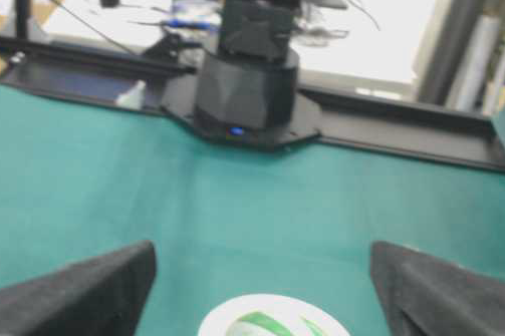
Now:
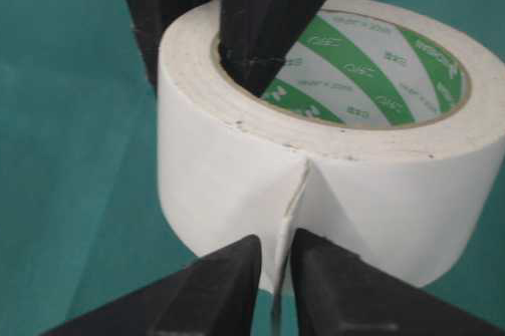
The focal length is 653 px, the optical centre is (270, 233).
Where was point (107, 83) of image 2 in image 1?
[97, 220]
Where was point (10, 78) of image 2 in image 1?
[27, 218]
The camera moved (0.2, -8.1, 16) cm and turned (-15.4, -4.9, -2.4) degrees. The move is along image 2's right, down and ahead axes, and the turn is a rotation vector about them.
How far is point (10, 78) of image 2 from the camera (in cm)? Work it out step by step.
In image 1: (27, 218)
Lens distortion: small
Corrected for the turn = (27, 218) rotated by (15.4, 4.9, 2.4) degrees = (84, 30)
Disparity in x = 84 - 10 = 74 px
Pixels from centre = 84 - 270 = -186 px
Depth = (focal length * move right - pixels from centre * move ahead) / disparity = (653 * 0.2 - (-186) * 16) / 74 = (130.6 - (-2976)) / 74 = 3106.6 / 74 = 42.0 cm
